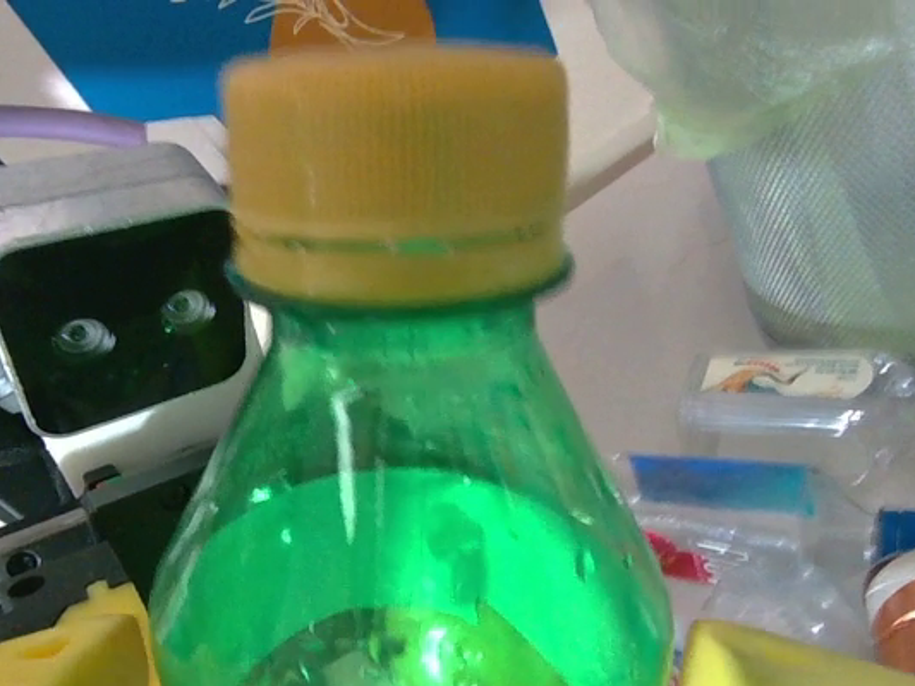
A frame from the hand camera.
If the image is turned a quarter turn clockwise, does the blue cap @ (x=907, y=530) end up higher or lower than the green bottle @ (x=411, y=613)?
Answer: lower
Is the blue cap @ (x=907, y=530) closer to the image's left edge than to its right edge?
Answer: no
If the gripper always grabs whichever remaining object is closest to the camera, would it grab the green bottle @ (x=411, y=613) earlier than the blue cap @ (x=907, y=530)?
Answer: yes
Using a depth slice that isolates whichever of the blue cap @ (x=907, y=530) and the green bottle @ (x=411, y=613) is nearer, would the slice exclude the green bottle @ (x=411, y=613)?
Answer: no
